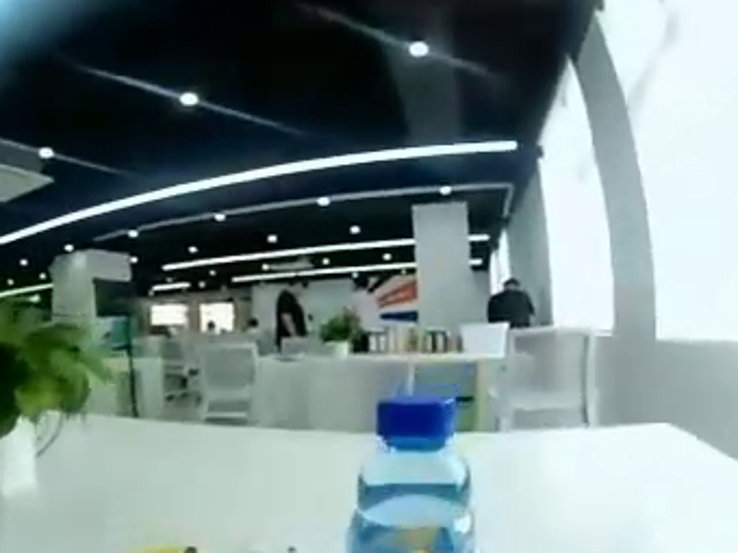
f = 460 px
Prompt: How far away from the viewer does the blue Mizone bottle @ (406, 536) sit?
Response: 0.19 metres.

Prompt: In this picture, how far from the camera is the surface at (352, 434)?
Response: 1.01 metres.

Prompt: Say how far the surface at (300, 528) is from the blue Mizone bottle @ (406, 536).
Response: 0.37 metres.

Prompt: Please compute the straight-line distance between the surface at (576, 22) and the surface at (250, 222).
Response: 3.97 metres.

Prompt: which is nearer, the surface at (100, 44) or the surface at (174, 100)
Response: The surface at (100, 44).

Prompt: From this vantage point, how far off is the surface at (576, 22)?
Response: 2.48 metres.

